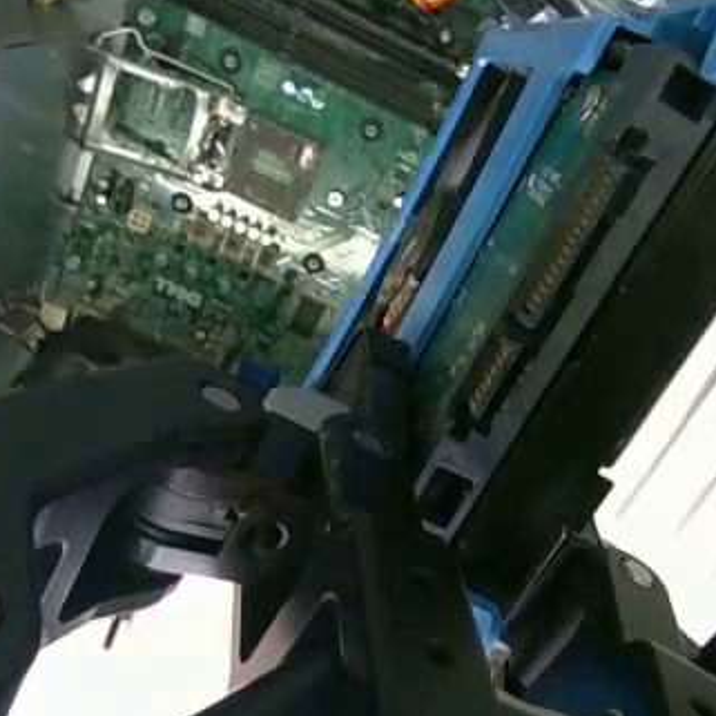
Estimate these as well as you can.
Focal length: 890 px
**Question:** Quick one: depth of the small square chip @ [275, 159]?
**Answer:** 447 mm.

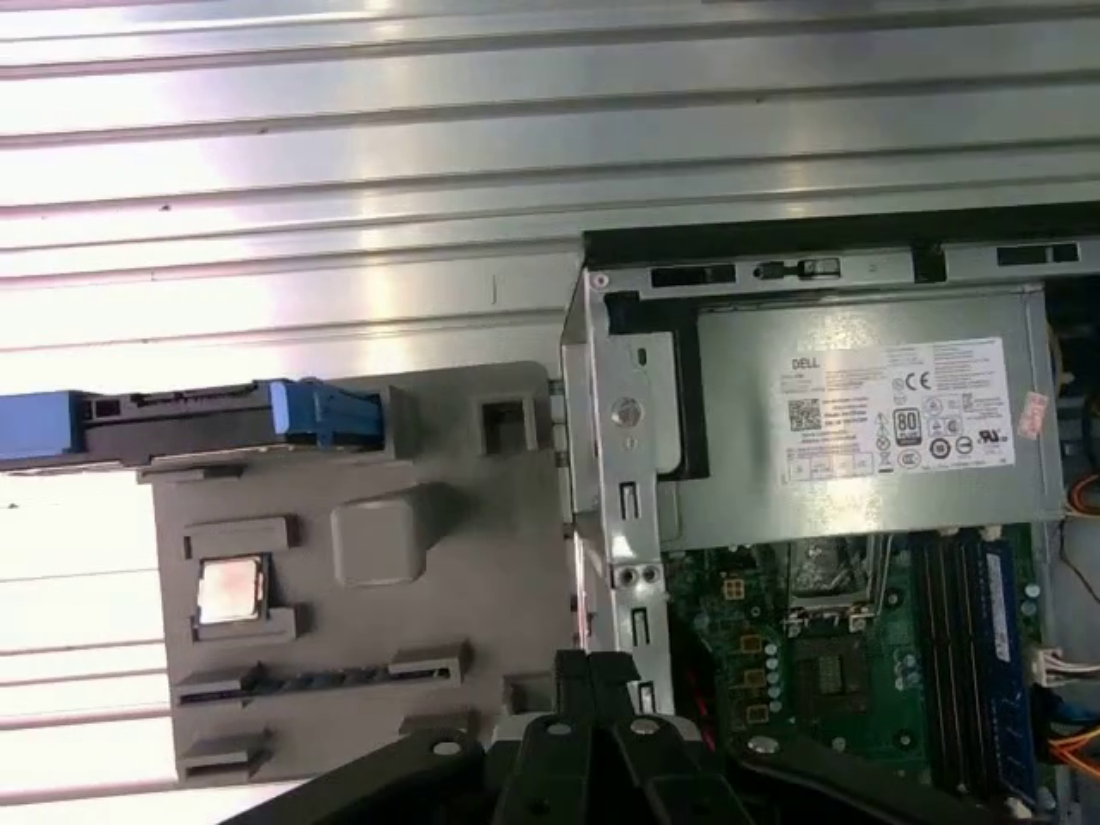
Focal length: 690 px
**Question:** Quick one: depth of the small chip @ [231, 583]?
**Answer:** 356 mm.

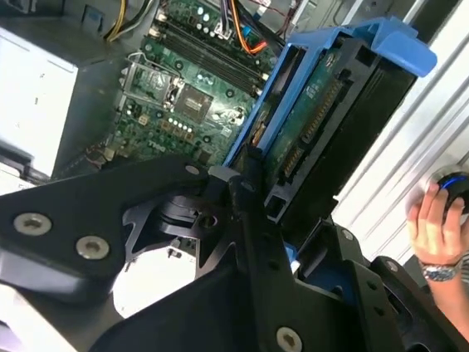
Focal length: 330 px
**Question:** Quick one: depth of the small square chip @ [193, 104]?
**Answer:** 454 mm.

